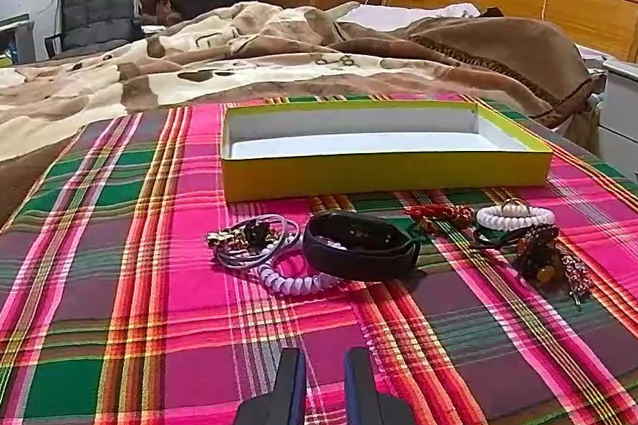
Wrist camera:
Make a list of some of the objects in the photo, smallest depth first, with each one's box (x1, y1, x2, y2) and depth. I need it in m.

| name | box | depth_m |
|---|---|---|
| white coil hair tie | [253, 247, 344, 297] | 0.232 |
| black wristband | [302, 210, 420, 281] | 0.268 |
| red beaded bracelet | [405, 204, 475, 234] | 0.295 |
| white coil hair tie | [475, 198, 556, 232] | 0.297 |

